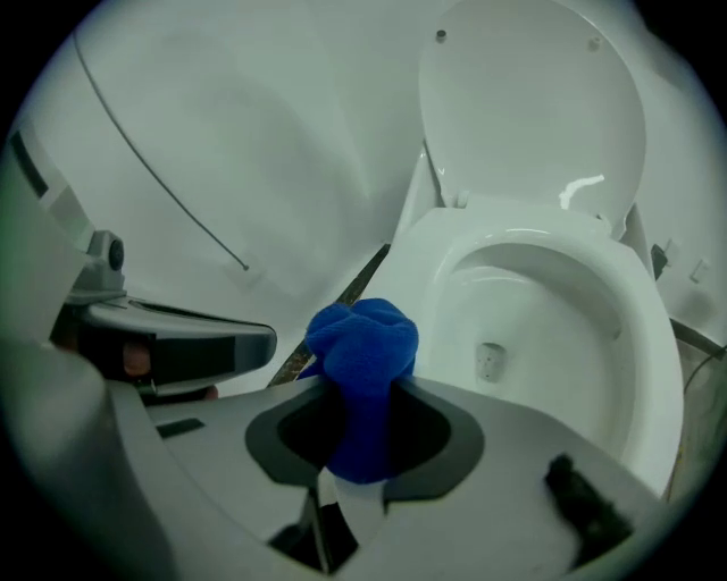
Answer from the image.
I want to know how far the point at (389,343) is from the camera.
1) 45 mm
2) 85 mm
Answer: 2
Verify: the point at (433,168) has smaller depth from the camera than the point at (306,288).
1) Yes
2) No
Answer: 1
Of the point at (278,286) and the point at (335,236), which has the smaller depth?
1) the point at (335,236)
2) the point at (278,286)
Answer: 2
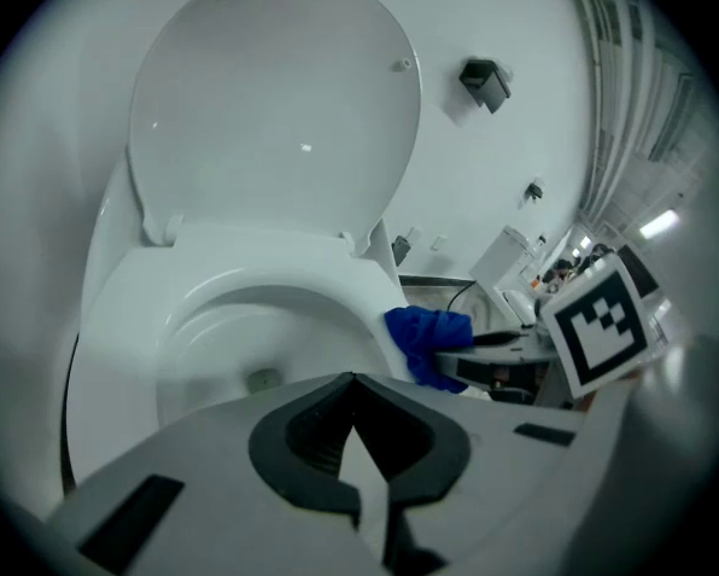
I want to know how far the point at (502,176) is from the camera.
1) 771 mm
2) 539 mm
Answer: 1
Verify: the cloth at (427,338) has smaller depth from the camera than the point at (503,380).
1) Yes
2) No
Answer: 2
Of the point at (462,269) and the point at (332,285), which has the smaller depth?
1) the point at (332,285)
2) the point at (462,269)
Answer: 1
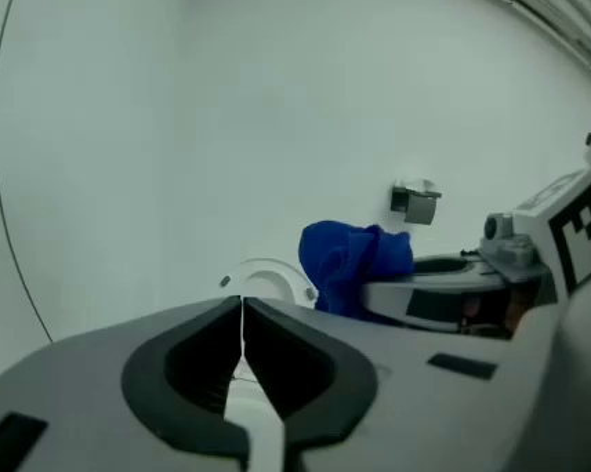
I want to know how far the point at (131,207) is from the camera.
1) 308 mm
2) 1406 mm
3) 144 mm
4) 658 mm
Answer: 4
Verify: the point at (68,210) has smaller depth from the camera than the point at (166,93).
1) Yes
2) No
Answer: 1
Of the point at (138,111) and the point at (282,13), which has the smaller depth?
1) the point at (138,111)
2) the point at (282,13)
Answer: 1
